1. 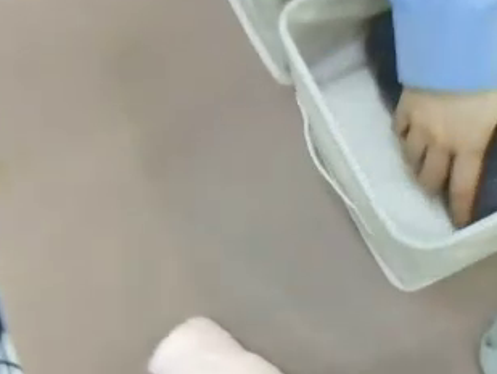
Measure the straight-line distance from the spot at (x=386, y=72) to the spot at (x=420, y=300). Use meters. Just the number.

0.207

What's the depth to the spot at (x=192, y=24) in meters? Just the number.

0.598

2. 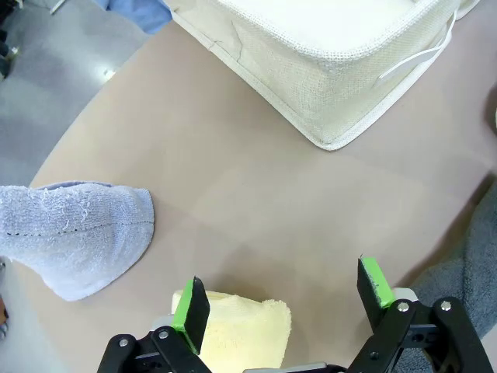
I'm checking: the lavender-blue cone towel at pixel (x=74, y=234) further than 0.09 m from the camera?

yes

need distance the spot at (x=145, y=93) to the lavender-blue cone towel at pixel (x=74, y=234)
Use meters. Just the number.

0.188

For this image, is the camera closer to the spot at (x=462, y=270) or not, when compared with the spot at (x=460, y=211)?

yes

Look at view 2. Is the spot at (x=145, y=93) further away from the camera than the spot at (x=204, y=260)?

yes

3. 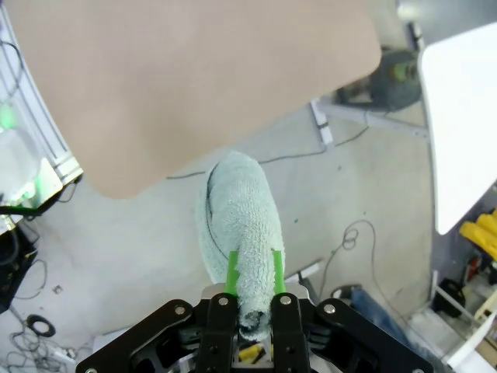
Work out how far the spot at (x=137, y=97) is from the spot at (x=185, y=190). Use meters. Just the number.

1.014

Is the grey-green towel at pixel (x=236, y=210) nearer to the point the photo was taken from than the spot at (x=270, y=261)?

no

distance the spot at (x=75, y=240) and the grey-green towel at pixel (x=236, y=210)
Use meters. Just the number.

1.474

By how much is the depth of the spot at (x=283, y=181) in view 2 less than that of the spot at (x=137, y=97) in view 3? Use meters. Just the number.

0.145

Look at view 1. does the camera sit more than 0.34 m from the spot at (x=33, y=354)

yes

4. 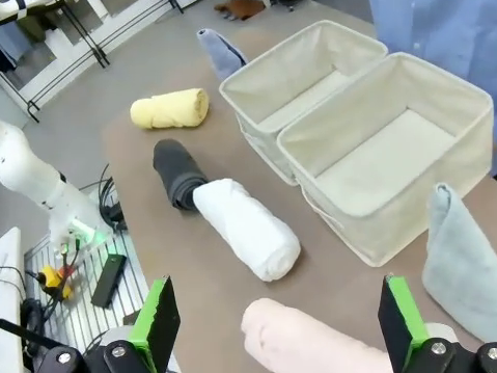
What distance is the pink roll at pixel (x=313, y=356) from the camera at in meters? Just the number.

0.428

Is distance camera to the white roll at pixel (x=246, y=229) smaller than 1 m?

yes

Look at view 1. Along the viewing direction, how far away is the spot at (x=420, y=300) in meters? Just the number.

0.467

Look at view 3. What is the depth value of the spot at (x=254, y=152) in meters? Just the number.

1.451

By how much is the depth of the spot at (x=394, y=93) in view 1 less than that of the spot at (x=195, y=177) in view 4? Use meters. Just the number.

0.192

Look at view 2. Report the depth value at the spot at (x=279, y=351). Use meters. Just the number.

0.202

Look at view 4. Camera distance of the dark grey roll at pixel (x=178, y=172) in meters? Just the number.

0.727

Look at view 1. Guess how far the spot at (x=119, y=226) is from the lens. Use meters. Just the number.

0.537

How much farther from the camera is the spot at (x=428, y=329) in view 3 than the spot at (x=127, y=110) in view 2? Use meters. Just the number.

2.345

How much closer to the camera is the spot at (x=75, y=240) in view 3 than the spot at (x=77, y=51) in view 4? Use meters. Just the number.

2.620

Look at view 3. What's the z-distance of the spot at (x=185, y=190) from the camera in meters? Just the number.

1.389

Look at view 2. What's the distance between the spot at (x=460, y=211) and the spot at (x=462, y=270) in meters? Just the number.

0.079

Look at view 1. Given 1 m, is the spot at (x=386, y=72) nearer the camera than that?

yes

